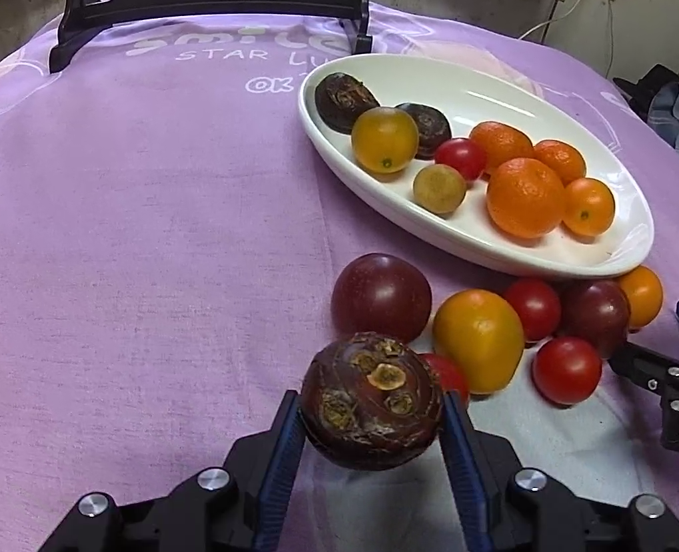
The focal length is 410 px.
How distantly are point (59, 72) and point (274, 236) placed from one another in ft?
1.17

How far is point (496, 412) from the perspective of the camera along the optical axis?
153 millimetres

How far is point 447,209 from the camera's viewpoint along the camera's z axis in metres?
0.21

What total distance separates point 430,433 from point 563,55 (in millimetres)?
715

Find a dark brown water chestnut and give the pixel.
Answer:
(372,419)

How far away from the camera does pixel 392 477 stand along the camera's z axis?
131mm

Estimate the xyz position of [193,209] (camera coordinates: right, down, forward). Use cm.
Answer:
(-7.6, -3.5, 20.3)

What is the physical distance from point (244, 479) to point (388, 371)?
0.160 feet

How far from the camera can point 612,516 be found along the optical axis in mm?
61

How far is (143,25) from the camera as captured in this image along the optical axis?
0.40m

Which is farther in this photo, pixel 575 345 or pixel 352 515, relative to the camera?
pixel 575 345

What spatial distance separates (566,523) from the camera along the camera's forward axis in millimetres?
57

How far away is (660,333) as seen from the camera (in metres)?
0.20

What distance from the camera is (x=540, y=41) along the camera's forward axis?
3.202 ft

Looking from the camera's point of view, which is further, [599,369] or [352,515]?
[599,369]

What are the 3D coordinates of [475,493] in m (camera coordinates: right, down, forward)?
(0.027, 0.045, 0.072)

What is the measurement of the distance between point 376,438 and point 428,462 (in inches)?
2.05

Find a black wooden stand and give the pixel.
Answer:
(216, 7)

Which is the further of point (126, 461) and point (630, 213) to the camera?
point (630, 213)
